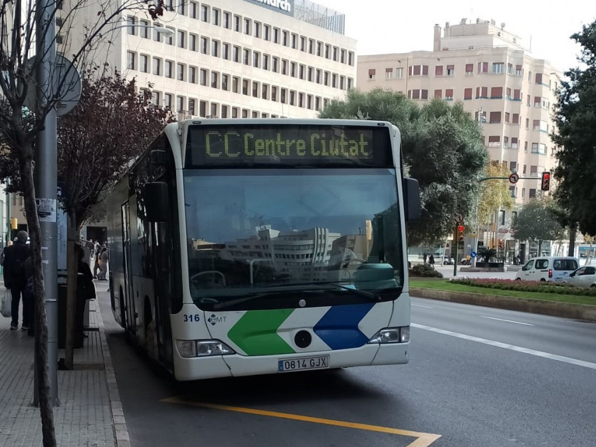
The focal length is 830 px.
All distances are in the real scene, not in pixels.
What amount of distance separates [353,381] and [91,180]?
48.4 ft

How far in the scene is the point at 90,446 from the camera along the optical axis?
21.9 feet

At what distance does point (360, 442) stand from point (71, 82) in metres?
3.78

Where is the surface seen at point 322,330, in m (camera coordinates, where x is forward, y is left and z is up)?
(8.82, -0.26, -1.13)

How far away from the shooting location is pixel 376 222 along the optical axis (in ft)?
29.9

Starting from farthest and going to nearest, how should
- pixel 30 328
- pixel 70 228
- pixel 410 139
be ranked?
pixel 410 139, pixel 70 228, pixel 30 328

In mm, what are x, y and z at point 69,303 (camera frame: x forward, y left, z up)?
(10642, 2924, -1029)

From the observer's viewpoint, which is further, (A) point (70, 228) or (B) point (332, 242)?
(A) point (70, 228)

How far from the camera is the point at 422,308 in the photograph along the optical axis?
24.7 metres

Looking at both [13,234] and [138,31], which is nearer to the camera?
[13,234]

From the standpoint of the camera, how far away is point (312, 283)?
8.81 meters

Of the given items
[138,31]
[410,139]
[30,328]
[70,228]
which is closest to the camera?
[30,328]

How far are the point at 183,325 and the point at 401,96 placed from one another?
4592 cm

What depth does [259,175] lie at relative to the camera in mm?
8888

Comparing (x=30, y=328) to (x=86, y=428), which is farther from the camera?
(x=30, y=328)

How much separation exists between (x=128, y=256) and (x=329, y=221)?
18.1 feet

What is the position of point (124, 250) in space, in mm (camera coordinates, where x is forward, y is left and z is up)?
(14306, 2981, -457)

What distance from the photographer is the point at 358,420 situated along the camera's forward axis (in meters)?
7.95

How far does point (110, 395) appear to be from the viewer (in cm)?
891

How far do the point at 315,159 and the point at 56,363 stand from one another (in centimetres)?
346

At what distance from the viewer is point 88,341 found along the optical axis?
14788mm

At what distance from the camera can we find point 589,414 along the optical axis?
810 cm

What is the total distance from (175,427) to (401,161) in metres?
3.85
